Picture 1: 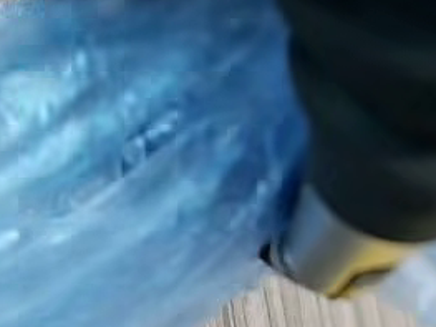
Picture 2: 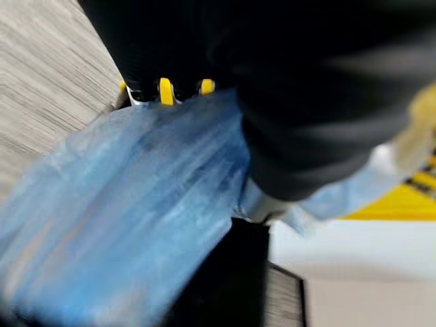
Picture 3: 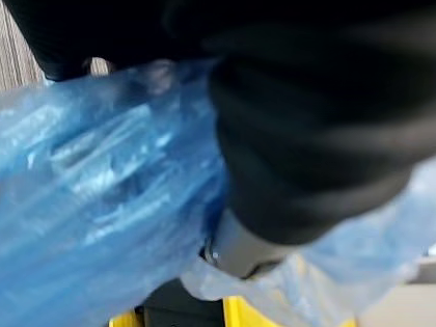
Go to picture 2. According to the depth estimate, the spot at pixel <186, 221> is 12 centimetres from the camera.
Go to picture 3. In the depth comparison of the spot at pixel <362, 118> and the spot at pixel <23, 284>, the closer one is the spot at pixel <362, 118>.
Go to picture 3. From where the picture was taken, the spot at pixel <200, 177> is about 10 centimetres away.
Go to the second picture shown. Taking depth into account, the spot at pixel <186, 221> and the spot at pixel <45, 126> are 49 centimetres apart.
